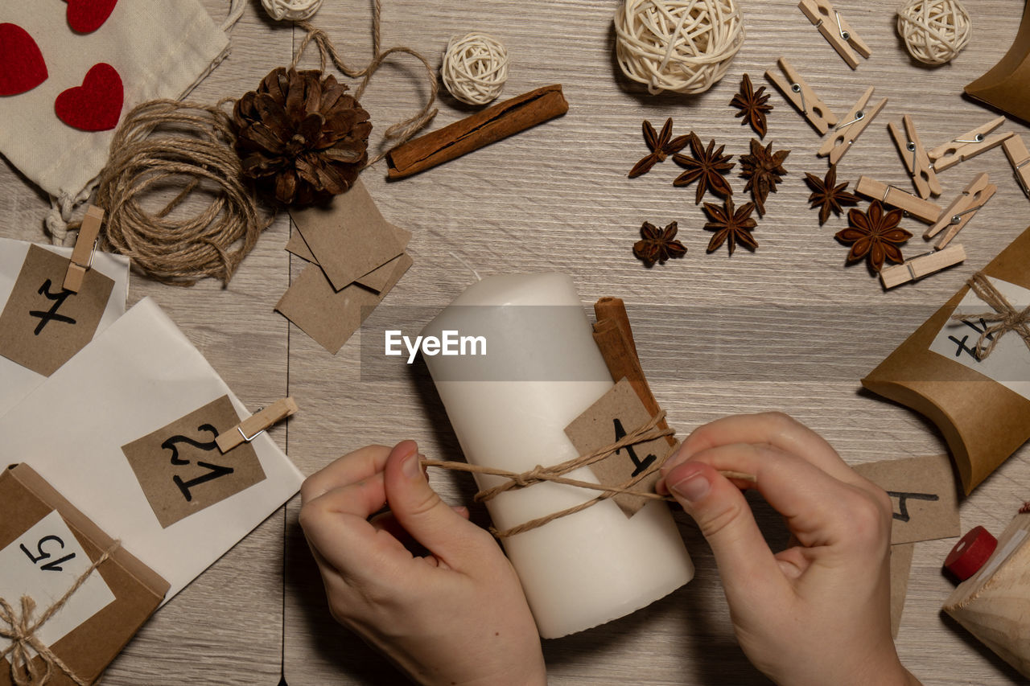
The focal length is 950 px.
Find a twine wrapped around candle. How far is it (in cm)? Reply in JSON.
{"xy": [573, 466], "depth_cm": 38.1}
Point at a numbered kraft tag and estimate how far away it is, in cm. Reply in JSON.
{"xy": [191, 462], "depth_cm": 45.2}
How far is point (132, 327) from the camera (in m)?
0.447
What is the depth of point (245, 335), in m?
0.465
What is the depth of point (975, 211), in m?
0.471
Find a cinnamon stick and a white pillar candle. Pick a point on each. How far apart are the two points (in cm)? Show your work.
Cinnamon stick: at (477, 132), depth ≈ 45.9 cm
White pillar candle: at (533, 435), depth ≈ 38.8 cm
Offset across the image ≈ 14.2 cm
Depth offset = 45.9 − 38.8 = 7.1 cm
Straight-line distance = √(offset across the image² + depth offset²) = √(14.2² + 7.1²) = 15.9 cm
